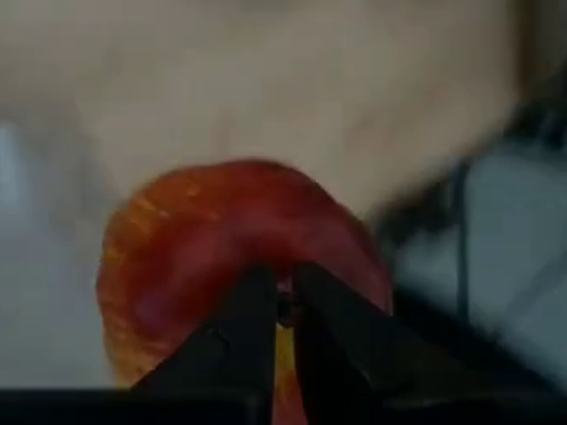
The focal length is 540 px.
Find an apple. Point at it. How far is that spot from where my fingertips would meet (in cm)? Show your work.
Where the fingertips would meet: pixel (289, 288), depth ≈ 11.0 cm
Apple: pixel (226, 216), depth ≈ 11.9 cm
Forward = object depth - fingertip depth = 11.9 - 11.0 = 0.9 cm
Right of the fingertips ≈ -1.3 cm
Down from the fingertips ≈ -1.4 cm
Straight-line distance = √(forward² + right² + down²) = √(0.9² + (-1.3)² + (-1.4)²) = 2.1 cm
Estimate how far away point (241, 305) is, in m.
0.082
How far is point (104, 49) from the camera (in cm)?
30.4
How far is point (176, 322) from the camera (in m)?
0.114
